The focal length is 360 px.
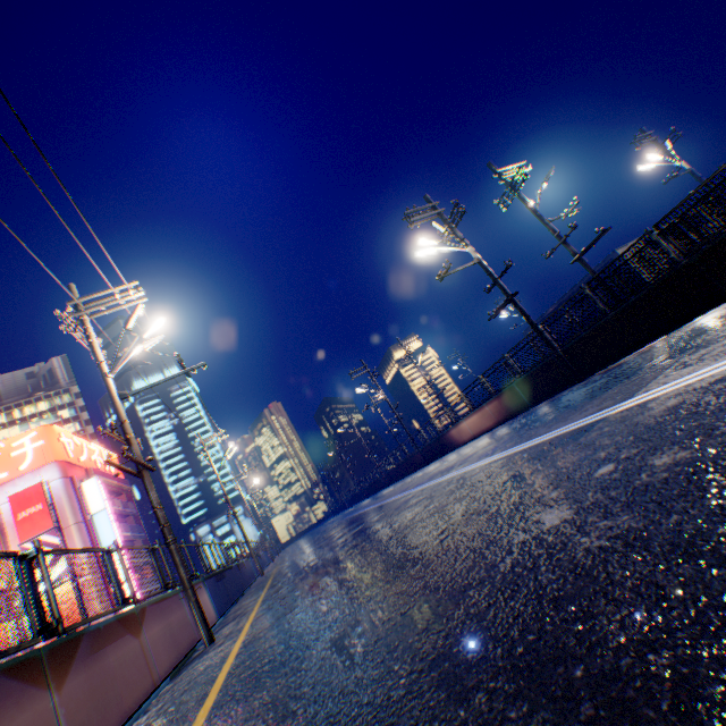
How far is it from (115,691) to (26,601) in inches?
67.3

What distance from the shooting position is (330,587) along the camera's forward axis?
5324 mm

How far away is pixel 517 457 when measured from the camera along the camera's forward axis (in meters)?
6.02

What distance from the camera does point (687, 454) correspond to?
2.28 m

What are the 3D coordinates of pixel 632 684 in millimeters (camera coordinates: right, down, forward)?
(793, 946, 1068)

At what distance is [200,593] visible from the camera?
10.4m

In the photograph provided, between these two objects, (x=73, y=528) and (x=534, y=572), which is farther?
(x=73, y=528)

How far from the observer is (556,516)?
2.63 meters

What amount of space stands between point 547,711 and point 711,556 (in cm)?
84

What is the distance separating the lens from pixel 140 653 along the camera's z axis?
589 centimetres

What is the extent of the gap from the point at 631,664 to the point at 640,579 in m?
0.45

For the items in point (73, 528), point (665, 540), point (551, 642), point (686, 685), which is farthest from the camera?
point (73, 528)

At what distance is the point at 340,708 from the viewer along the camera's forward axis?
194 cm

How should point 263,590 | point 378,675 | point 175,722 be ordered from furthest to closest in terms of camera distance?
point 263,590 → point 175,722 → point 378,675

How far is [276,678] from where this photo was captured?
300cm

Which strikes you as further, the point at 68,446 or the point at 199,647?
the point at 68,446

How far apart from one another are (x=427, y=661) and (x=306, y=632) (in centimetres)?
248

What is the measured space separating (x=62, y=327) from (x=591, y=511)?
11139 mm

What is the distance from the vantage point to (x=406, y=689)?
1740mm

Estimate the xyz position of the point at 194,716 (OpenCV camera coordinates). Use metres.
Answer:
(-1.58, 3.31, 3.40)

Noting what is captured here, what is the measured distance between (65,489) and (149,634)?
3644cm

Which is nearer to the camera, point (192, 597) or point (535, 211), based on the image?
point (192, 597)

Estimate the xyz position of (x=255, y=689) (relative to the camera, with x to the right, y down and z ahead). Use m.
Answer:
(-0.91, 2.76, 3.07)
